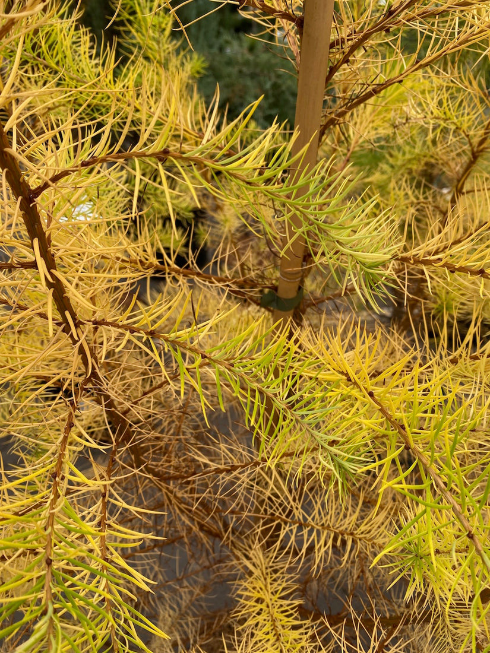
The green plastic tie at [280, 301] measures 0.4 inches across.
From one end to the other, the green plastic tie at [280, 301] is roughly 1.1 inches.
